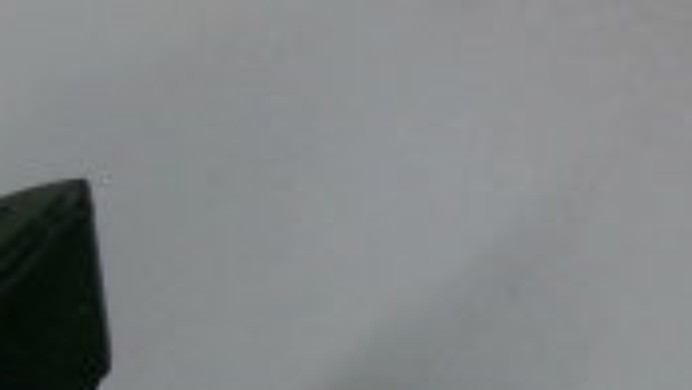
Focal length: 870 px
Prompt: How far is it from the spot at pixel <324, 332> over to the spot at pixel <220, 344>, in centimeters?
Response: 1.8 cm

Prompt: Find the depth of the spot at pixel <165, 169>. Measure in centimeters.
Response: 17.4 cm

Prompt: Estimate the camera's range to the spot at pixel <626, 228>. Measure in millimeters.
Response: 167 mm

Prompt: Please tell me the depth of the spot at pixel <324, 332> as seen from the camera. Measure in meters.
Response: 0.156 m

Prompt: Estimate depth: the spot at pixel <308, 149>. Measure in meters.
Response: 0.177 m

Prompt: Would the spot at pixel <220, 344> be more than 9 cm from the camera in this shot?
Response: Yes

